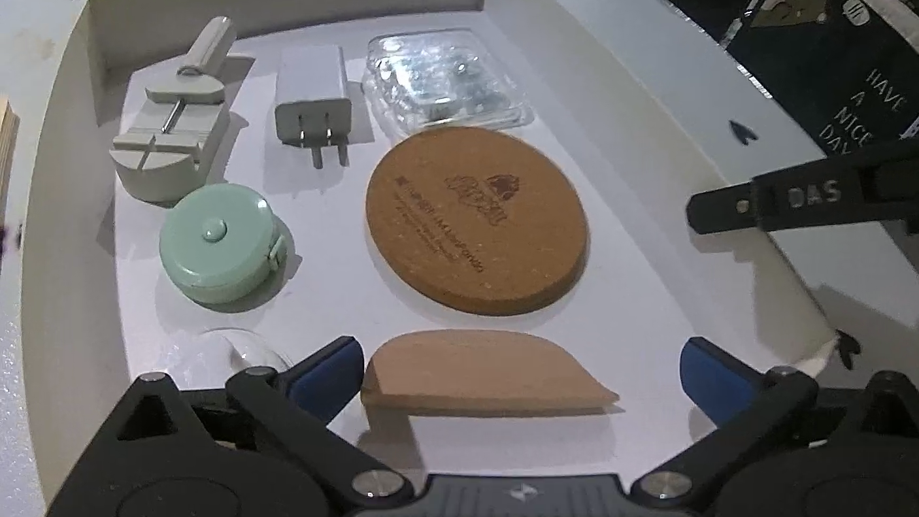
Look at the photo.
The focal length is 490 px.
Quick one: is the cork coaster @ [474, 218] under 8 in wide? Yes
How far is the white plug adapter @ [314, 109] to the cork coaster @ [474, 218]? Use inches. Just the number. 3.5
